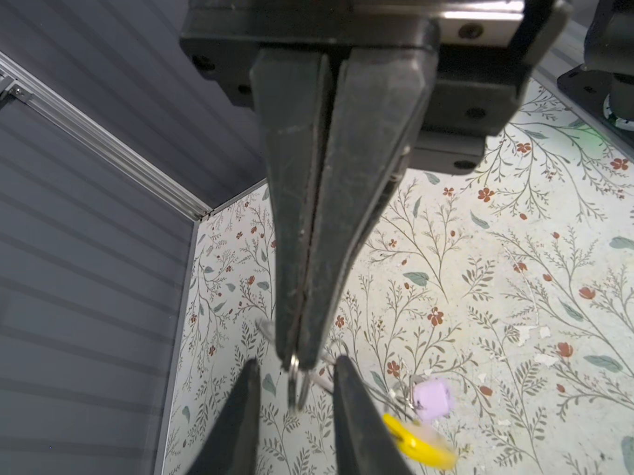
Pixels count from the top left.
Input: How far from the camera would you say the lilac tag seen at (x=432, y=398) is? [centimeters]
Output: 33.1 centimeters
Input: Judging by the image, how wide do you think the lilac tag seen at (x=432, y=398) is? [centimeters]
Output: 4.0 centimeters
